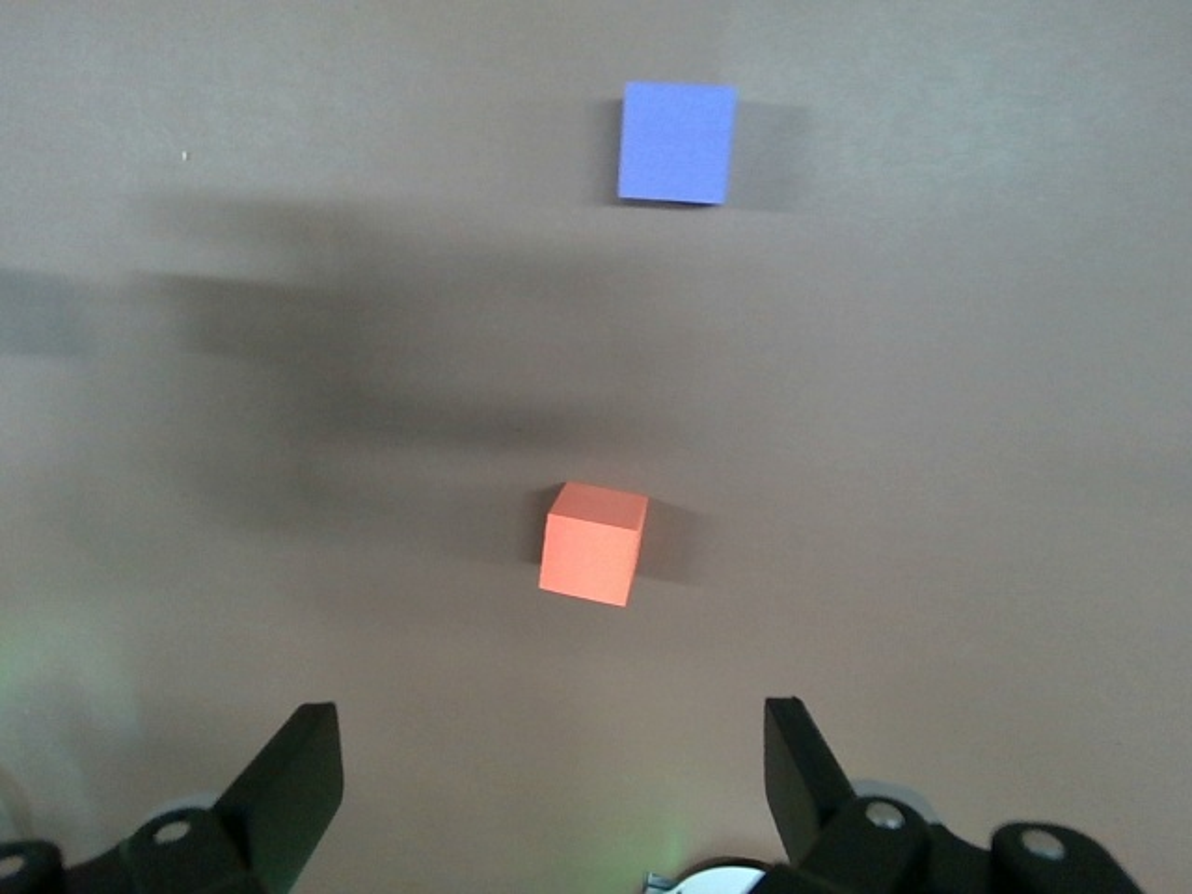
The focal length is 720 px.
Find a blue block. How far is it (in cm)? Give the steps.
Location: (677, 125)
Edges: (623, 139), (731, 146)
Apparent span = sqrt((731 - 623)^2 + (146 - 139)^2) = 108 px
True span ≈ 5.9 cm
Depth = focal length * true span / apparent span = 720 * 5.9 / 108 = 39.3 cm
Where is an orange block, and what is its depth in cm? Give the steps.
Location: (593, 522)
Edges: (581, 596), (602, 488)
Apparent span = sqrt((602 - 581)^2 + (596 - 488)^2) = 110 px
True span ≈ 7.9 cm
Depth = focal length * true span / apparent span = 720 * 7.9 / 110 = 51.7 cm
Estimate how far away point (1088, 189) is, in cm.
41.9
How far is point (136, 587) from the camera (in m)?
0.656
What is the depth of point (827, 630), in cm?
54.8
